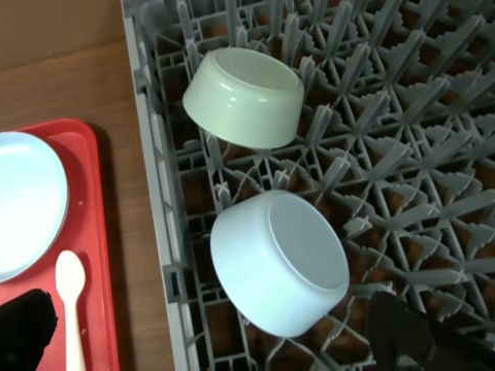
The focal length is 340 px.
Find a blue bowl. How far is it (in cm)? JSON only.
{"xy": [278, 263], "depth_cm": 22.6}
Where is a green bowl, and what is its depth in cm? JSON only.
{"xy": [244, 99], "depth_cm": 28.0}
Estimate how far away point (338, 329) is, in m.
0.31
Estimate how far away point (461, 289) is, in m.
0.31
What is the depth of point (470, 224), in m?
0.32
